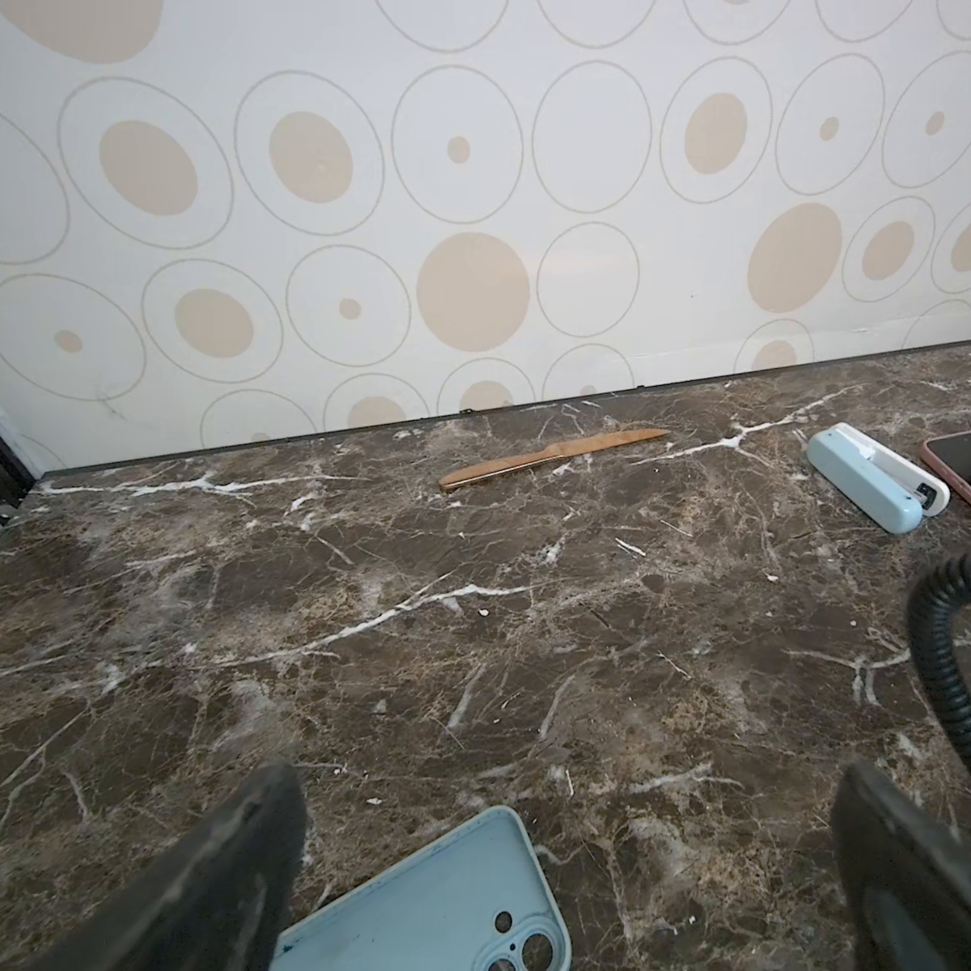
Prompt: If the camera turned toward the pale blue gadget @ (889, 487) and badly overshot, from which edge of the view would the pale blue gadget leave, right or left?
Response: Left

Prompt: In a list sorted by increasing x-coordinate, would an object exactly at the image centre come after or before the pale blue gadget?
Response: Before

